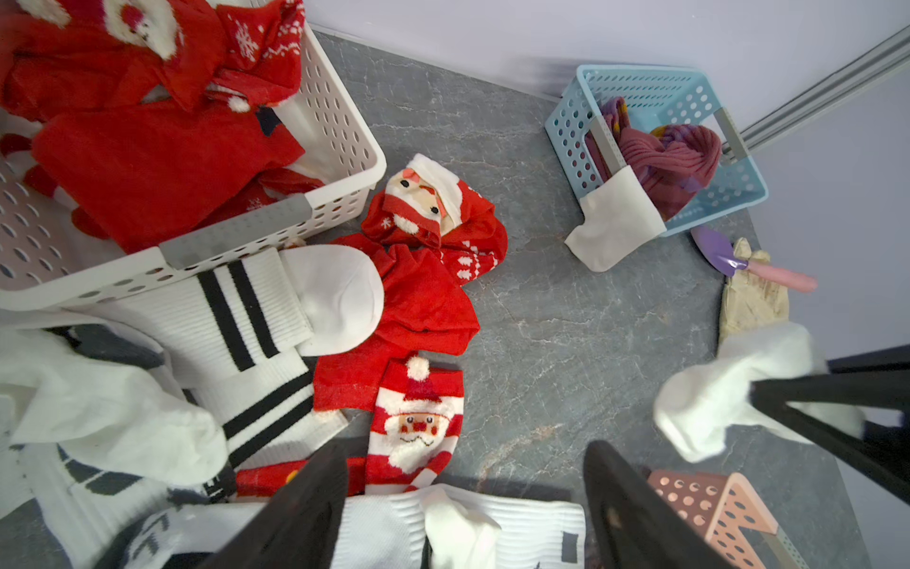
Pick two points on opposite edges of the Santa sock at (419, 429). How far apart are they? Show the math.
Actual size ≈ 7.4 cm
Edges: (373, 421), (458, 436)
Apparent size = √((458 − 373)² + (436 − 421)²) = 86 px
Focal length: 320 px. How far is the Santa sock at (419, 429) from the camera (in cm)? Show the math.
Distance = focal length × actual size ÷ apparent size = 320 × 7.4 ÷ 86 = 27.5 cm
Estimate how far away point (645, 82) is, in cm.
45.4
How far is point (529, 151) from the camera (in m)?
0.417
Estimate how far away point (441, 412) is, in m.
0.271
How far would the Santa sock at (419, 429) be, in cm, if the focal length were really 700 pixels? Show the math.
Distance = focal length × actual size ÷ apparent size = 700 × 7.4 ÷ 86 = 60.2 cm
